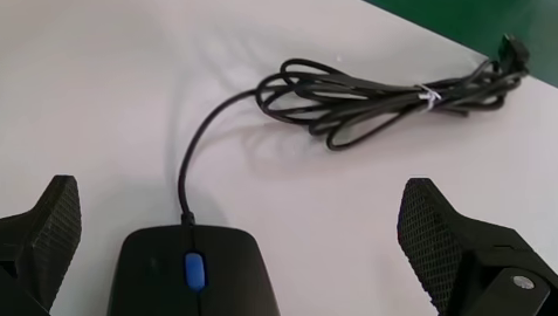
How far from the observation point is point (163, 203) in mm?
214

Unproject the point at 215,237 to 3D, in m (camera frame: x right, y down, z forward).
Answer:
(-0.024, 0.030, 0.191)

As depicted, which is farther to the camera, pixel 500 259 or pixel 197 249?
pixel 197 249

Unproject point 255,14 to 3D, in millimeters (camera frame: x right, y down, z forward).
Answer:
(-14, -81, 291)

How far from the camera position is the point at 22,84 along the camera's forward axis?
0.750 feet

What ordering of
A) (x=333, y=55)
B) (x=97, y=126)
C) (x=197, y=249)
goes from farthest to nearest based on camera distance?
(x=333, y=55) > (x=97, y=126) > (x=197, y=249)

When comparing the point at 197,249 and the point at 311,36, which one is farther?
the point at 311,36

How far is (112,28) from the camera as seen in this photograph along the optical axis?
0.854ft

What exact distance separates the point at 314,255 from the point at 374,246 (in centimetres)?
2.9

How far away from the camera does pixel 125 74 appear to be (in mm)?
246

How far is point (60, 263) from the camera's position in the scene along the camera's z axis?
122 millimetres

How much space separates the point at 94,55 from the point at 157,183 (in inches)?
3.15

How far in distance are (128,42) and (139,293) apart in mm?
142

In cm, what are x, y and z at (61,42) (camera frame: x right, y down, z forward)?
(-11.0, -5.9, 24.7)

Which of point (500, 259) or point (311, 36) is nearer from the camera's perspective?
point (500, 259)

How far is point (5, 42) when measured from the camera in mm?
238

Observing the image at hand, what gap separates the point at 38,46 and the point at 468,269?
219mm

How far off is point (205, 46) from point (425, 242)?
17.2cm

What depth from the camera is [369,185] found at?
246 mm

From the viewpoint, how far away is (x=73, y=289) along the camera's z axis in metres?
0.185

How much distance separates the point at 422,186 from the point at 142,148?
13.0 centimetres

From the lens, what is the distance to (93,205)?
206mm

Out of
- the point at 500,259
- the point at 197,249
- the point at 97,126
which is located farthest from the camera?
the point at 97,126
